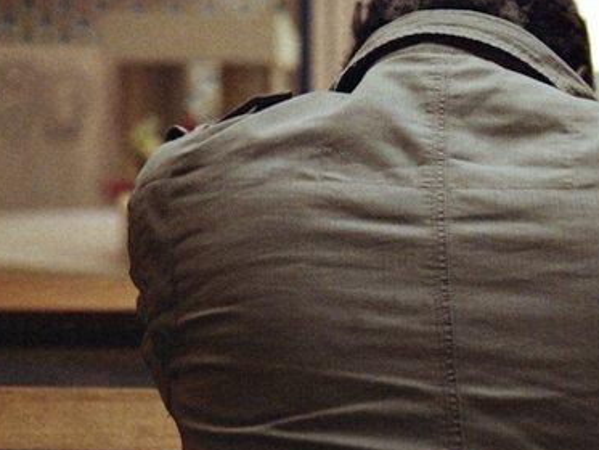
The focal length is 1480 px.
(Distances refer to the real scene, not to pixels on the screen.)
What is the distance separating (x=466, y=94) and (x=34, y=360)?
4.76 meters

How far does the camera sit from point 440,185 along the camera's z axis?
1261mm

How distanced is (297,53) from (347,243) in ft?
23.7

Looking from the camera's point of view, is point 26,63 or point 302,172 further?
point 26,63

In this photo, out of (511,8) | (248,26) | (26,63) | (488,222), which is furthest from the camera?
(26,63)

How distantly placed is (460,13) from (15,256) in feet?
18.7

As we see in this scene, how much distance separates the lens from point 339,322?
127cm

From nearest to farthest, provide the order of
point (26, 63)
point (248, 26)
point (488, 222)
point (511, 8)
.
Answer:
1. point (488, 222)
2. point (511, 8)
3. point (248, 26)
4. point (26, 63)

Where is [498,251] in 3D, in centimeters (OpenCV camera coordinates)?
(17, 2, 125)

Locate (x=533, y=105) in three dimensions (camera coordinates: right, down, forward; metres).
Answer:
(0.21, -0.11, 1.30)

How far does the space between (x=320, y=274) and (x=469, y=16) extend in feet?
1.02

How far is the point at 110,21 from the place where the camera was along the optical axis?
777 cm

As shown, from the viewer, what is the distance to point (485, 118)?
1.29 meters

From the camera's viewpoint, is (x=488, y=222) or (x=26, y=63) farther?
(x=26, y=63)

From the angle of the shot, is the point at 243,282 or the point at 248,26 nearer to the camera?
the point at 243,282

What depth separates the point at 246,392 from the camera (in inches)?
51.6

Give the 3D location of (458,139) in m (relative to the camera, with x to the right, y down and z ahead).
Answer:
(0.14, -0.07, 1.28)

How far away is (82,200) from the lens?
10.6 metres

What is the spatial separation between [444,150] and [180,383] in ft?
1.08

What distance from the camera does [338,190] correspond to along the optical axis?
1.28m

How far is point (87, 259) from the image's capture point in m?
6.69

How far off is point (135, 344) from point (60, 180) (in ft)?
25.7

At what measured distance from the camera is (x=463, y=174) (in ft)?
4.14
